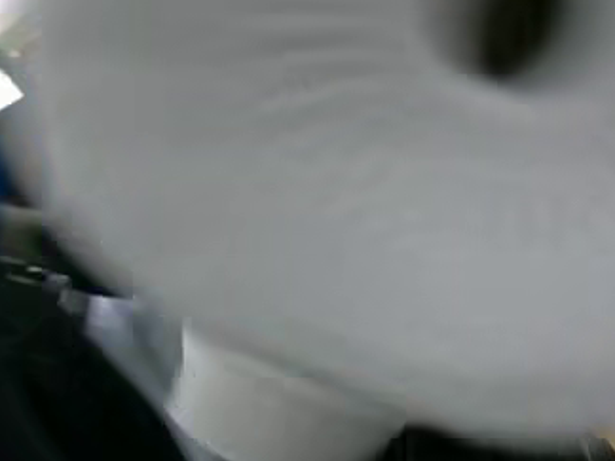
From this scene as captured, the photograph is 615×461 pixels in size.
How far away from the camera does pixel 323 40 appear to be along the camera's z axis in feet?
0.18

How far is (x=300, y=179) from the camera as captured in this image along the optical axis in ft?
0.18

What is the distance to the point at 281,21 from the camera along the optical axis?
54 millimetres

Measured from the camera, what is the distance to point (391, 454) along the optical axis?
0.07 metres

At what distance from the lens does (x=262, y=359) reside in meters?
0.06

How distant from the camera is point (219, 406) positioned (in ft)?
0.23

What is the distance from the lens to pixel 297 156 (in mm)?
55

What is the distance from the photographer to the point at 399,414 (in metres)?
0.06

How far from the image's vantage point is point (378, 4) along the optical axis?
2.06 inches
